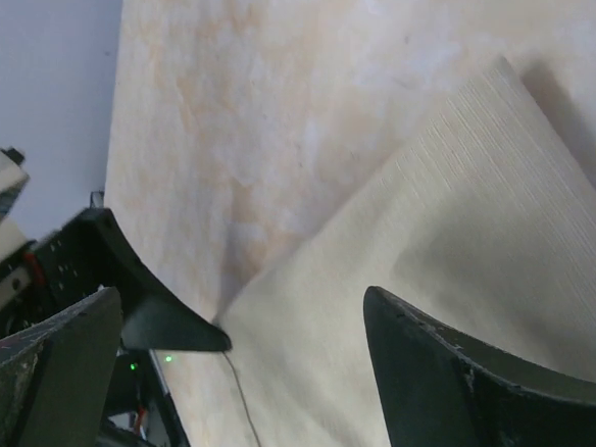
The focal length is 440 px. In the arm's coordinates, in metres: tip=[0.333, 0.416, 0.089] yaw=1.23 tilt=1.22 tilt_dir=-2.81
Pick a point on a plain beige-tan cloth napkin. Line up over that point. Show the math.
Plain beige-tan cloth napkin: at (478, 229)
Where the gripper would land: (383, 280)
Error right in the image ≈ 0.042 m
Error up in the image ≈ 0.023 m
Image right, in the arm's axes = (cos(yaw), sin(yaw)) = (cos(1.23), sin(1.23)) = (0.334, 0.942)
Image up, in the arm's axes = (-sin(yaw), cos(yaw)) = (-0.942, 0.334)
Move = error right × image right + error up × image up = 0.042 × (0.334, 0.942) + 0.023 × (-0.942, 0.334) = (-0.008, 0.047) m
Goal = tip + move = (0.333, 0.416) + (-0.008, 0.047) = (0.325, 0.463) m
Length of the move = √((-0.008)² + 0.047²) = 0.048 m
Already lined up (within 0.02 m)? 0.048 ≥ 0.02, so no
